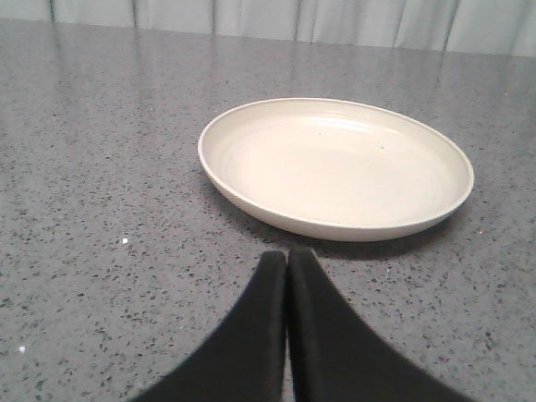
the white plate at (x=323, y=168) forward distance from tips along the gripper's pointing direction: 23 centimeters
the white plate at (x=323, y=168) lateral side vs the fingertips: right
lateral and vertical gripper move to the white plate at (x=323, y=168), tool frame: 3 centimeters right; 6 centimeters down
